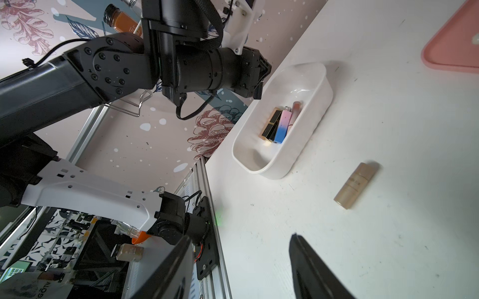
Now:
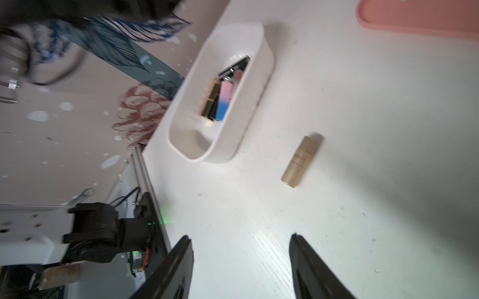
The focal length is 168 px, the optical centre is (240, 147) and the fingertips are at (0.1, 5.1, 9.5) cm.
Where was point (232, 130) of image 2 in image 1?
[289, 151]
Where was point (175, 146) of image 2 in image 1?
[237, 159]
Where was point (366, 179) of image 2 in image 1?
[430, 211]
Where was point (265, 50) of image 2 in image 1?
[325, 86]
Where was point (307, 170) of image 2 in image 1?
[362, 195]
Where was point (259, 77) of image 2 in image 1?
[318, 108]
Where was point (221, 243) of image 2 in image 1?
[268, 251]
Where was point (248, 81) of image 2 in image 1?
[307, 111]
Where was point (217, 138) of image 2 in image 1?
[276, 157]
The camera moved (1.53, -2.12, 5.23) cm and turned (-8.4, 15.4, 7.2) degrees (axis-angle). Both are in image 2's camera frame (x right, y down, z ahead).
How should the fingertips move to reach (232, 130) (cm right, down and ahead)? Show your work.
Same point in image 1: (289, 151)
Lens distortion: small
Without the rotation = (289, 151) rotated by (8.4, -15.4, -7.2) degrees = (241, 123)
Parallax in x = 241 - 232 = 9 px, too small to triangulate
Estimated depth ~ 27.0 cm
Right of the camera ~ -1.3 cm
Down from the camera ~ -2.5 cm
Offset = (right, down, depth) - fingertips = (-1.3, -2.5, 27.0) - (0.1, 5.1, 9.5) = (-1.4, -7.6, 17.5) cm
Between the fingers? no
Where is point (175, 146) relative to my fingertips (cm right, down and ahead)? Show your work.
Same point in image 1: (237, 159)
Lens distortion: small
Without the rotation = (237, 159) rotated by (8.4, -15.4, -7.2) degrees = (191, 137)
Parallax in x = 191 - 175 = 16 px
Pixels from centre = 191 - 240 = -49 px
Depth = (focal length * move right - pixels from centre * move ahead) / parallax = (168 * 1.53 - (-49) * 5.23) / 16 = (257.04 - (-256.27)) / 16 = 513.31 / 16 = 32.1 cm
Right of the camera = (x - centre x) * depth / focal length = (175 - 240) * 32.1 / 168 = -12.4 cm
Down from the camera = (y - centre y) * depth / focal length = (146 - 147) * 32.1 / 168 = -0.2 cm
Offset = (right, down, depth) - fingertips = (-12.4, -0.2, 32.1) - (0.1, 5.1, 9.5) = (-12.5, -5.3, 22.6) cm
Between the fingers? no
